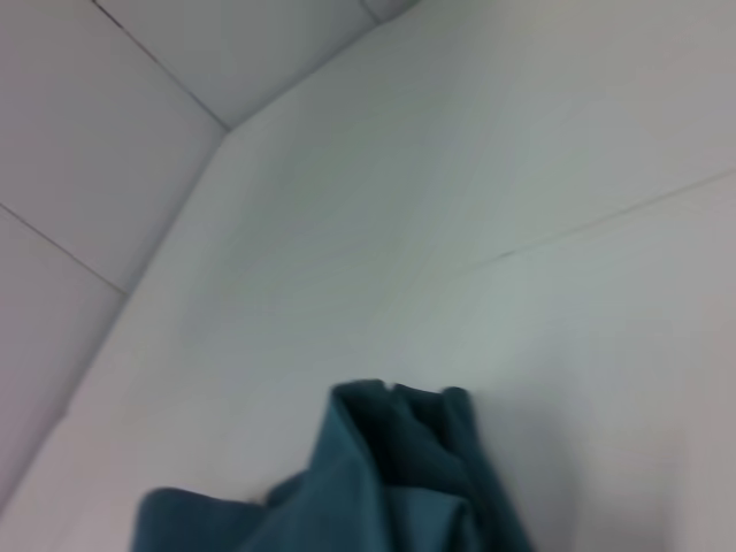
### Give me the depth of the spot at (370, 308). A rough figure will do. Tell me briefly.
The camera is 55 cm from the spot at (370, 308).

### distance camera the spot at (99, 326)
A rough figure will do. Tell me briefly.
I'd say 105 cm.

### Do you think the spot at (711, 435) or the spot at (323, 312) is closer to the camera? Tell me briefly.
The spot at (711, 435), it seems.

